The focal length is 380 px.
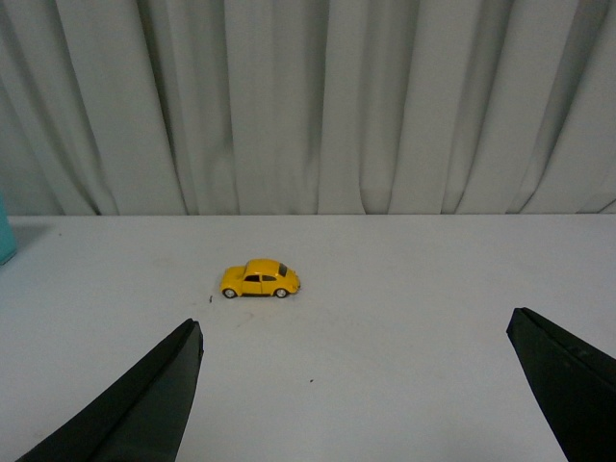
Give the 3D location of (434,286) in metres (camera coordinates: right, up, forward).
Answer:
(0.181, -0.073, 0.549)

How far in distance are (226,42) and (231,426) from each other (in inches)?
19.91

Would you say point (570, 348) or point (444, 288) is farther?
point (444, 288)

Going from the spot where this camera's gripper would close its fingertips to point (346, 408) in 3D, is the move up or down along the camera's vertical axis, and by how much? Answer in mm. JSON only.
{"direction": "down", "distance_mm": 150}

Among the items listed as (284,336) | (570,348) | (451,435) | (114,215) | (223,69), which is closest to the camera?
(570,348)

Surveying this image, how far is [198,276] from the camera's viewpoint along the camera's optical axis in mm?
567

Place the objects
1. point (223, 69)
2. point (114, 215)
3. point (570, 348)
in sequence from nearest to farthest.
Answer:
point (570, 348)
point (223, 69)
point (114, 215)

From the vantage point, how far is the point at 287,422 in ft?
1.208

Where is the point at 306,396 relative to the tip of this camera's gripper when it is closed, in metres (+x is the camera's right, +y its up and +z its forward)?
(-0.010, -0.143, 0.293)

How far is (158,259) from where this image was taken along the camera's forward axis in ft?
2.001

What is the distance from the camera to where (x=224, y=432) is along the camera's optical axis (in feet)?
1.176

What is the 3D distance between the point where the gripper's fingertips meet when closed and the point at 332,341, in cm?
37.3

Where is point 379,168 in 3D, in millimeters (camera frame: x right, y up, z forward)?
(122, 115, 659)

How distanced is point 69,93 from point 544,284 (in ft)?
2.516

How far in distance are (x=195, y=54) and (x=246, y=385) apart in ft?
1.508

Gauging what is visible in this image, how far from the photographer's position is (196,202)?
69.1cm

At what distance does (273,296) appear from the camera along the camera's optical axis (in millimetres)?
524

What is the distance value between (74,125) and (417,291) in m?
0.590

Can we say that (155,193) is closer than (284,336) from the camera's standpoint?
No

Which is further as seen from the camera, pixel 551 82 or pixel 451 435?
pixel 551 82

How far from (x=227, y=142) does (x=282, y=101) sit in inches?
4.65

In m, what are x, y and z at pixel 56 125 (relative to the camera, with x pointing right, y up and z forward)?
(-0.409, 0.179, 0.616)

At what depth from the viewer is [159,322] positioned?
48.5 centimetres

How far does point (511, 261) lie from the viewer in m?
0.607

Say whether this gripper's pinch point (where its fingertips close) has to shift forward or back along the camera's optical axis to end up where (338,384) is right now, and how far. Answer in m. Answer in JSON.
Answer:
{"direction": "forward", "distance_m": 0.305}

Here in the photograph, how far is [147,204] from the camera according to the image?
67.4 centimetres

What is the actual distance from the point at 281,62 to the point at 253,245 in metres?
0.290
